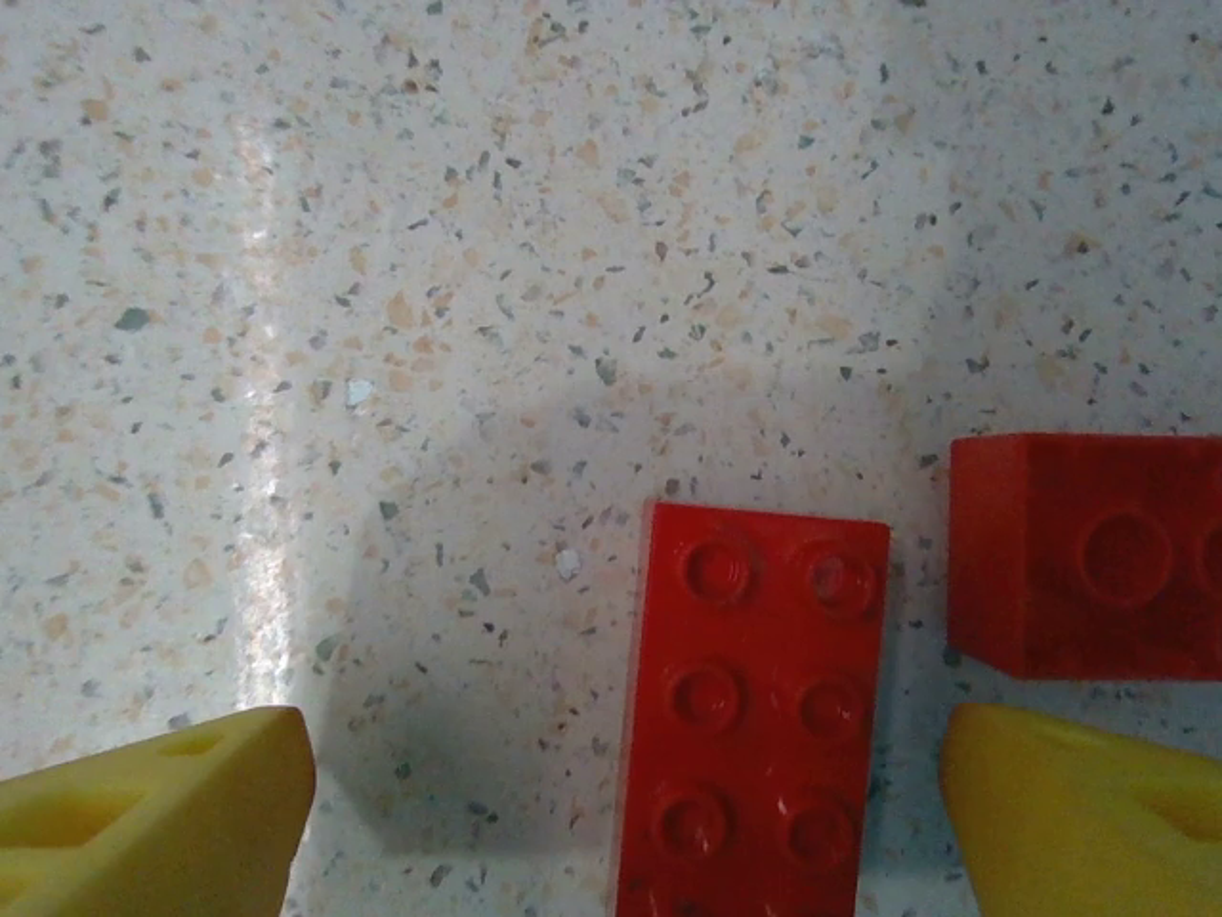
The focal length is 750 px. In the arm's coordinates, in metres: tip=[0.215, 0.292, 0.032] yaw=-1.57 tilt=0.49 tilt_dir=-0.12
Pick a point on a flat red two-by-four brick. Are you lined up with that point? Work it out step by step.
Flat red two-by-four brick: at (755, 717)
Spot straight below the gripper: (623, 735)
Offset right in the picture ~ 0.017 m
Offset up in the picture ~ 0.001 m
Picture right, in the arm's axes = (cos(yaw), sin(yaw)) = (cos(-1.57), sin(-1.57)) = (0.001, -1.000)
Picture up, in the arm's axes = (-sin(yaw), cos(yaw)) = (1.000, 0.001)
Move = offset right * picture right + offset up * picture up = 0.017 * (0.001, -1.000) + 0.001 * (1.000, 0.001) = (0.001, -0.017) m
Goal = tip + move = (0.215, 0.292) + (0.001, -0.017) = (0.216, 0.275) m
Distance to move = sqrt(0.001**2 + (-0.017)**2) = 0.017 m
Lined up (within 0.02 m)? 0.017 < 0.02, so yes
